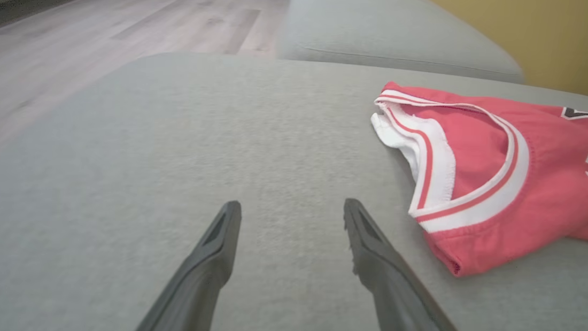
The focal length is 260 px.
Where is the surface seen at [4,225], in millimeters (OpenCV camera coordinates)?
(-190, 39, 157)

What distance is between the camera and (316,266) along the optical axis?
0.482 ft

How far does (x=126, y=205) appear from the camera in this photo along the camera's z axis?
16.9cm

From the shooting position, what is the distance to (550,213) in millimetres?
152

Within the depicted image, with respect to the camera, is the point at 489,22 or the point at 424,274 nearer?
the point at 424,274

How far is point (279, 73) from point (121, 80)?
7.46 inches

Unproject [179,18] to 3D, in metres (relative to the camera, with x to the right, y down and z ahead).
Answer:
(-0.779, -0.994, 1.810)

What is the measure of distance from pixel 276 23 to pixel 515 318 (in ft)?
6.92

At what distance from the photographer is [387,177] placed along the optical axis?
19.9 centimetres

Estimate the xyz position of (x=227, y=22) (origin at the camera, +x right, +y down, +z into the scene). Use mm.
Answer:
(-447, -963, 1816)

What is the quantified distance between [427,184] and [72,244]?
222 mm

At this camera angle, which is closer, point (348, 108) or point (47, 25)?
point (348, 108)

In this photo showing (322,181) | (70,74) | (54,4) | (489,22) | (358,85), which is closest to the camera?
(322,181)

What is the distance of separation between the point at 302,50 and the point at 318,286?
51.8cm

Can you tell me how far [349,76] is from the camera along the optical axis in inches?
13.28

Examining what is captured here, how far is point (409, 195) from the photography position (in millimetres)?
186

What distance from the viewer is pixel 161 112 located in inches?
10.01

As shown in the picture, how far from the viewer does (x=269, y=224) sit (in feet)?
0.54

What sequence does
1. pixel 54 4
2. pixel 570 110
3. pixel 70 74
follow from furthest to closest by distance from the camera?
1. pixel 54 4
2. pixel 70 74
3. pixel 570 110

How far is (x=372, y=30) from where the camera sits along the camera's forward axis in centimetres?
58.9

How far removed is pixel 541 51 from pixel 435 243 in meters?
0.72

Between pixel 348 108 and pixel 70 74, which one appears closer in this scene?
pixel 348 108

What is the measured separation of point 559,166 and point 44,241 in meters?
0.34
